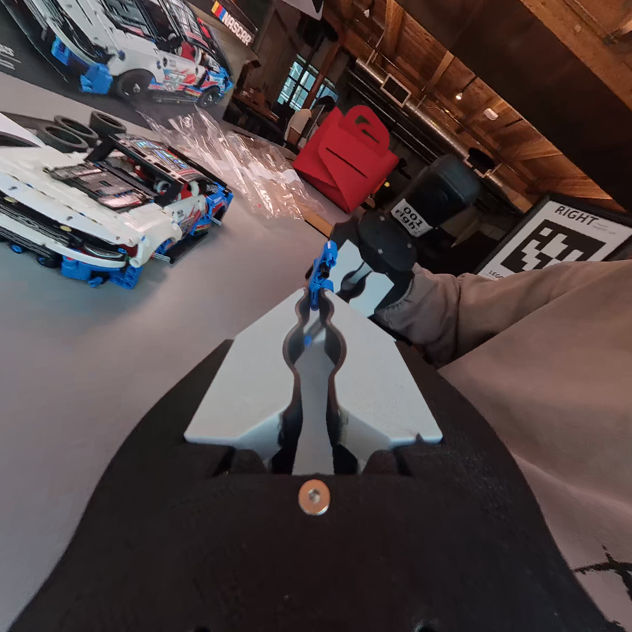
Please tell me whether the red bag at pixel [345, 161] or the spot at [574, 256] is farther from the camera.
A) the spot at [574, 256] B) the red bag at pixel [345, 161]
B
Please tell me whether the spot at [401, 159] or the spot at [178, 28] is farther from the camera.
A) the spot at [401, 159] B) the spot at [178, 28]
A
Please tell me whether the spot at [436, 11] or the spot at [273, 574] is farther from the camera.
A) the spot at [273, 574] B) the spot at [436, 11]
B
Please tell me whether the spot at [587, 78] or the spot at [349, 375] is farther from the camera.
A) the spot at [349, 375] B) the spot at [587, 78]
B
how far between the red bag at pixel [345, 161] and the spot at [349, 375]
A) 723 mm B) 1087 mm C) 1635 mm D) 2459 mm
B
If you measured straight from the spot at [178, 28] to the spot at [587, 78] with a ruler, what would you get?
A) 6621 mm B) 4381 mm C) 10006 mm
B
